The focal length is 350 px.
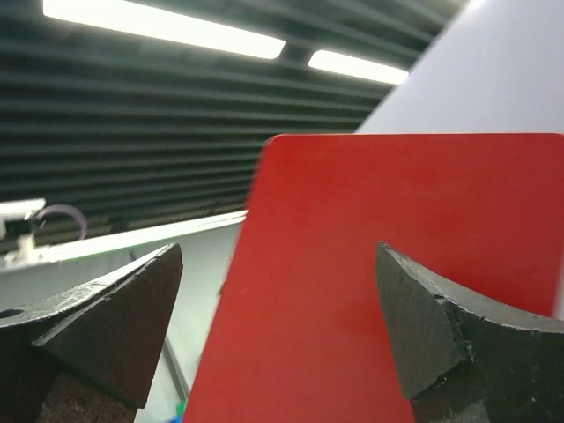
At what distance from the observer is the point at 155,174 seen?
3.256 m

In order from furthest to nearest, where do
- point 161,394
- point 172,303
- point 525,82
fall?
point 161,394 → point 525,82 → point 172,303

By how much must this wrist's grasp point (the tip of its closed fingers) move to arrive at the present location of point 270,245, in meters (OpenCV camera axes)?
(-0.007, 0.007, 0.095)

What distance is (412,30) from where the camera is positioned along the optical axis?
9.713 feet

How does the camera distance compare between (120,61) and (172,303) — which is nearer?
(172,303)

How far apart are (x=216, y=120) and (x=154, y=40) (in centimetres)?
98.7

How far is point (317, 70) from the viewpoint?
2934mm

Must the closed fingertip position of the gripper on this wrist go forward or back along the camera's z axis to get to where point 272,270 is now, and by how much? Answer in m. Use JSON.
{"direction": "forward", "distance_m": 0.089}

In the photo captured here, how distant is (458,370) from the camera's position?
0.075m

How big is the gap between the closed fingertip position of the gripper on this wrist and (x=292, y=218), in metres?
0.092

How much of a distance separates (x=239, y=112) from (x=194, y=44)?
99.7cm

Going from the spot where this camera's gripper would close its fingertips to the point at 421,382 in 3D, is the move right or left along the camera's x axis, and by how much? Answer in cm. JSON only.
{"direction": "right", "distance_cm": 4.2}

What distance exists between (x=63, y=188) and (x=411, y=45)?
330.6 centimetres

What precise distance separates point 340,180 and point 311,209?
27 millimetres

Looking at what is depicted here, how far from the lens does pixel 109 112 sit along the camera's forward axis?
2372 mm

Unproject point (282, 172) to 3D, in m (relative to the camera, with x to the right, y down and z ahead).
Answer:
(-0.005, -0.028, 0.260)

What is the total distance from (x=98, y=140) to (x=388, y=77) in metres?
2.701

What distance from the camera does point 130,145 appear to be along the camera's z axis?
2.759 metres

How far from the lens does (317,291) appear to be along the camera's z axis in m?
0.216

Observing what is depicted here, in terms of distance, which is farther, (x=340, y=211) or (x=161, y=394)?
(x=161, y=394)

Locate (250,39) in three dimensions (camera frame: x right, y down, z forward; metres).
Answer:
(-0.236, -1.050, 2.124)

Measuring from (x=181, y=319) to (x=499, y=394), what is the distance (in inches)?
143.74

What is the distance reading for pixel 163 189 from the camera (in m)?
3.556

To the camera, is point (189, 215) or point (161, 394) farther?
point (189, 215)

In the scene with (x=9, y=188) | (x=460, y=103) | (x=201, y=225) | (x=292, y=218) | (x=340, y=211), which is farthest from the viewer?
(x=9, y=188)

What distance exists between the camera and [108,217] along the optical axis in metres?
3.536

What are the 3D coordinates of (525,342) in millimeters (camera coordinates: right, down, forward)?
(37, 21, 53)
